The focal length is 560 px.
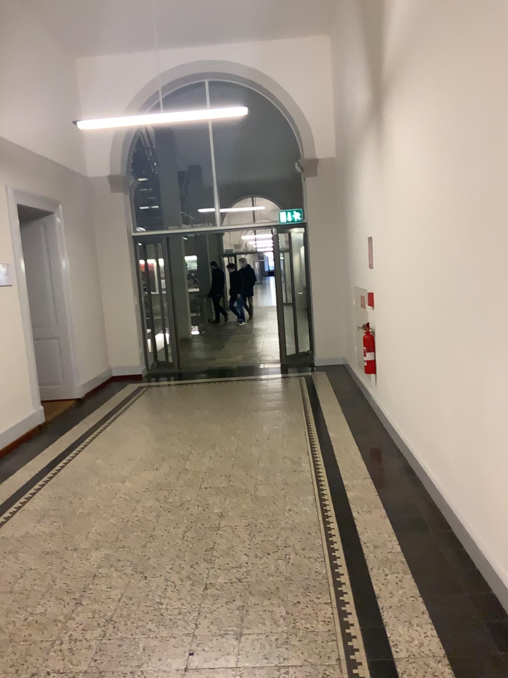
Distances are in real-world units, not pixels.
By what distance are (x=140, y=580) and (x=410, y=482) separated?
6.20 feet

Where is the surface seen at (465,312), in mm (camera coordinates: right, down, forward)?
(1015, -91, 2678)

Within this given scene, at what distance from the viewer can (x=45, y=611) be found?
2.63 m

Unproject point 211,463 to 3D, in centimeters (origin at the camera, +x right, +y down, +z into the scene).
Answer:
(-33, 105, 448)

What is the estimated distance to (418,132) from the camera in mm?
3342

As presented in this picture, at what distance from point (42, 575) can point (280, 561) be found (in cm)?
125

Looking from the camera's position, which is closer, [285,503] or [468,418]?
[468,418]

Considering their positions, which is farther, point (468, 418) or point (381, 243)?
point (381, 243)

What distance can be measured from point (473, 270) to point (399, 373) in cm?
191

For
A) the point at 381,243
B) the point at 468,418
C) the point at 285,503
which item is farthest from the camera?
the point at 381,243

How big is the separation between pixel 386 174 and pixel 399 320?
116cm

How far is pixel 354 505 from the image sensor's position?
11.5 ft

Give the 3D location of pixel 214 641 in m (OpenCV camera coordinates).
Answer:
(-0.16, 1.29, 2.35)

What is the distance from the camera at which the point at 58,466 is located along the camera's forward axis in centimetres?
460

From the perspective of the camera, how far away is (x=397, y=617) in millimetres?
2400

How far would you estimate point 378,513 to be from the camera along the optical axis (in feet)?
11.0

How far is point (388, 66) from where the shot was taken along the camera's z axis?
4070 mm

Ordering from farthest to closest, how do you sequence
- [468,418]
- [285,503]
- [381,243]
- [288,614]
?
[381,243] > [285,503] > [468,418] > [288,614]

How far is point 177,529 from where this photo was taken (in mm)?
3357

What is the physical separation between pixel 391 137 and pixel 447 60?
1.40 meters

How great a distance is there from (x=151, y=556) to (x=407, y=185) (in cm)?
278

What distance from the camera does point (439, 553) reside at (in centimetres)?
285
